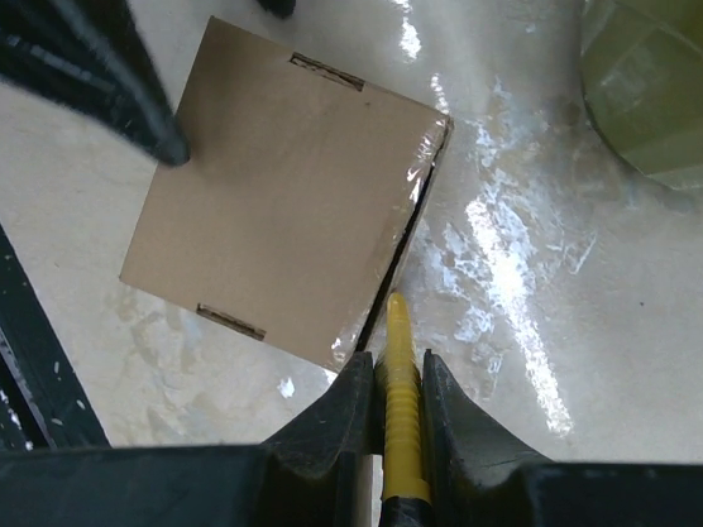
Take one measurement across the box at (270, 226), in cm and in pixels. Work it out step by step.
Actual size ≈ 10.9 cm
Edge pixels: (230, 326), (335, 69)
Size in the image = sqrt((335 - 230)^2 + (326 - 69)^2) = 278 px
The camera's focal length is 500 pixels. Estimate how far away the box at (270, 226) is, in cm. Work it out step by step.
Distance from the camera = focal length * actual size / size in the image = 500 * 10.9 / 278 = 19.6 cm
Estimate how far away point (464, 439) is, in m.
0.09
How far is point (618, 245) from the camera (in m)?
0.25
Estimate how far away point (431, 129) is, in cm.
18.9
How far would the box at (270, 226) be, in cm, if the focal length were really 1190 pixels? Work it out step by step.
Distance from the camera = focal length * actual size / size in the image = 1190 * 10.9 / 278 = 46.7 cm
